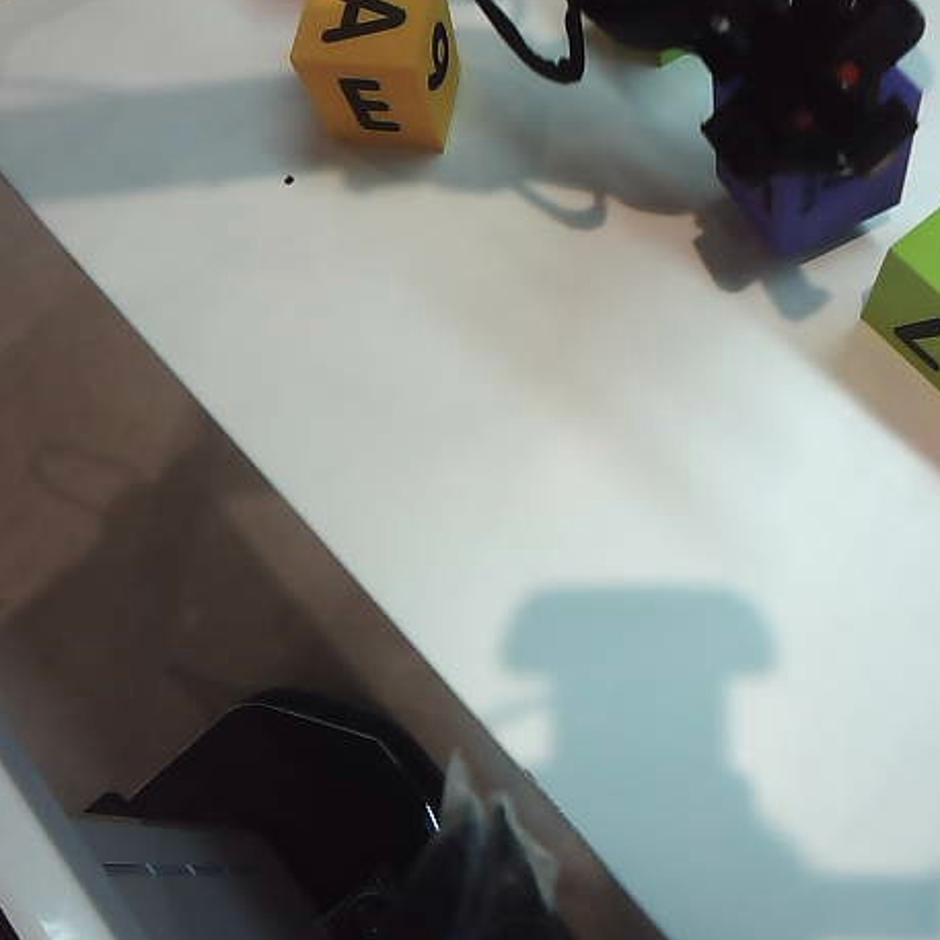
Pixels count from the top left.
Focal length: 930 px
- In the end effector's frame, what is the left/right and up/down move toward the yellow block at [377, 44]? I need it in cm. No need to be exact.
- Go 7 cm to the left and 3 cm up.
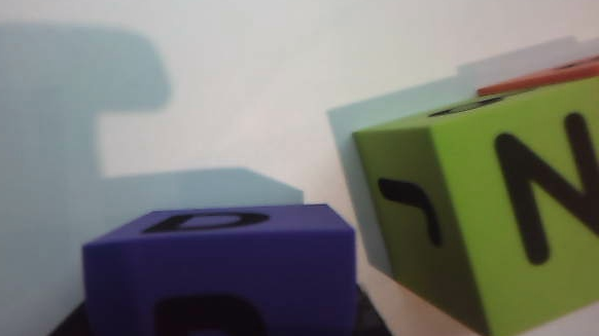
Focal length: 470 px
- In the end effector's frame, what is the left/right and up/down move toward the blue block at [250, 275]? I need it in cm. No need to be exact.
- Go 0 cm to the right and 2 cm up.
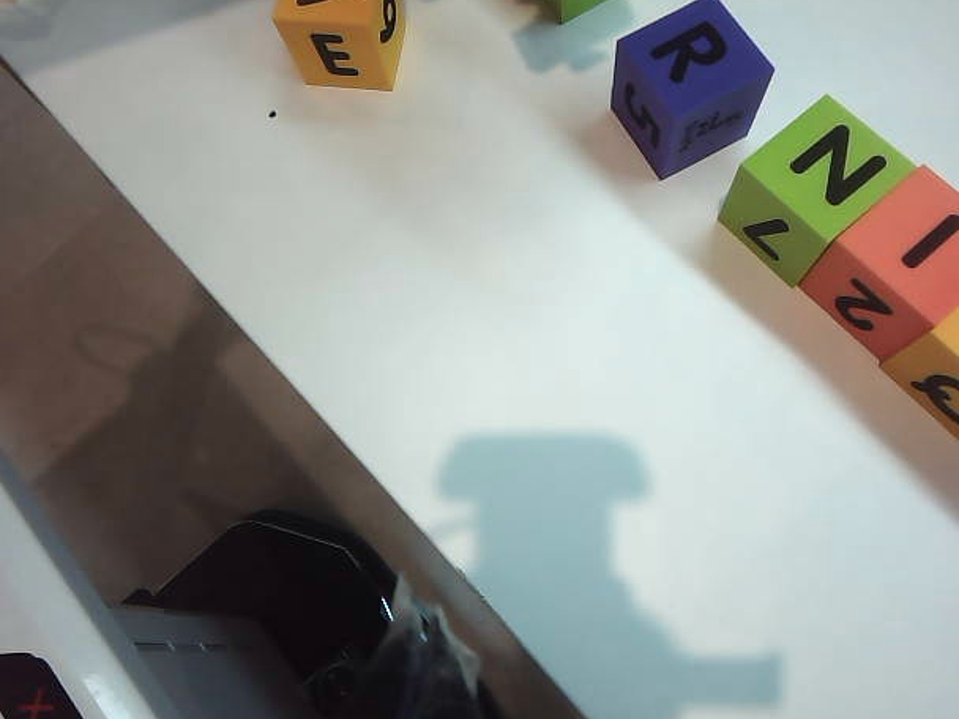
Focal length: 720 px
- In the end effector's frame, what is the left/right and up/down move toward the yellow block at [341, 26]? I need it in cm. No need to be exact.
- Go 7 cm to the left and 3 cm up.
